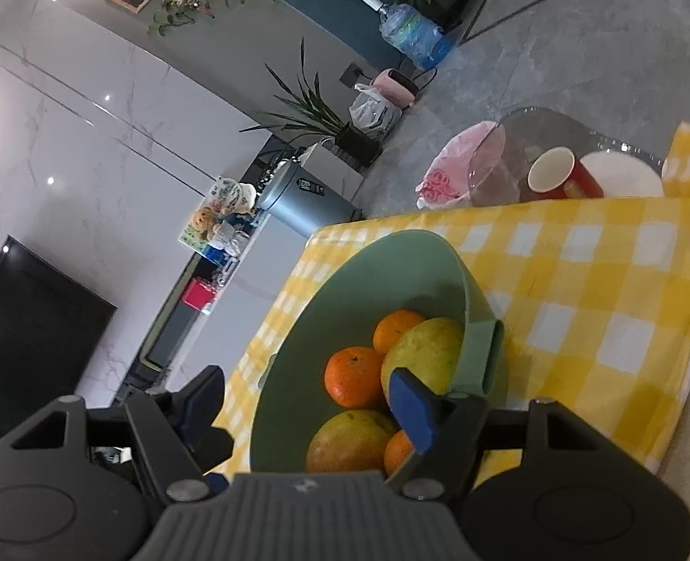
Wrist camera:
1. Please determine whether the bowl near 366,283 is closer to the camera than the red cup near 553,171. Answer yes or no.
yes
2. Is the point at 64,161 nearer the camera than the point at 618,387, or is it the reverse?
the point at 618,387
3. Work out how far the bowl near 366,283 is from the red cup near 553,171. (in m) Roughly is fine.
0.34 metres
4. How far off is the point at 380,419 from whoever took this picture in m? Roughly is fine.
0.24 metres
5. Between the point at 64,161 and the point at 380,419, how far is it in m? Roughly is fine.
2.06 metres
